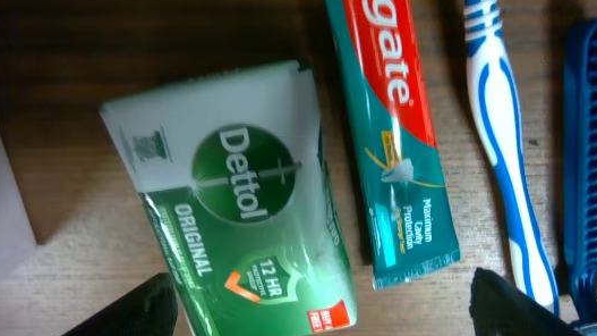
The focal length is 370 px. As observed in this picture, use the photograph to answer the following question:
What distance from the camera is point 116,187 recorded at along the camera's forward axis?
134 millimetres

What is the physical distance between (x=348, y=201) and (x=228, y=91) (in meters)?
0.06

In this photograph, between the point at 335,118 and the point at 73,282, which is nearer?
the point at 335,118

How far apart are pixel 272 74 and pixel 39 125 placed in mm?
90

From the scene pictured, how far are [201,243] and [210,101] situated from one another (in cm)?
4.0

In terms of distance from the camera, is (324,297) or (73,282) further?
(73,282)

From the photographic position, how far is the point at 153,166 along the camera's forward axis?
0.10 meters

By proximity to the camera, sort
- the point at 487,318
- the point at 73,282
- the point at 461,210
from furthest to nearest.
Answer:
the point at 73,282
the point at 461,210
the point at 487,318

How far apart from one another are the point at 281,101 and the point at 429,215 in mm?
62

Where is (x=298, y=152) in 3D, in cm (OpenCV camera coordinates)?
(0.0, -0.4, 9.5)

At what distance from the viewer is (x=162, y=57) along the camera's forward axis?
4.56 inches

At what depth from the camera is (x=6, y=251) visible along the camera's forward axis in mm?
131

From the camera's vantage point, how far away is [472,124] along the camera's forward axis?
119 mm

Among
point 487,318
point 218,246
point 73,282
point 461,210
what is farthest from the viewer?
point 73,282

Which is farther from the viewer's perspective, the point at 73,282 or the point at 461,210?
the point at 73,282

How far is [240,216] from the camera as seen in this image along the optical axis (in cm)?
10.1

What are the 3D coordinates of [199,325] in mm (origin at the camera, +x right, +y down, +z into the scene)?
(-31, 49, 117)

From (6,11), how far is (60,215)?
0.07 m

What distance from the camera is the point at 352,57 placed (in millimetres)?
93

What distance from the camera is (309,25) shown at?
0.11 m

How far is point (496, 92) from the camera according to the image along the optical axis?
0.329 ft

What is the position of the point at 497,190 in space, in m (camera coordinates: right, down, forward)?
(0.070, 0.008, 0.127)

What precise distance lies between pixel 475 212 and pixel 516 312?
0.06 m
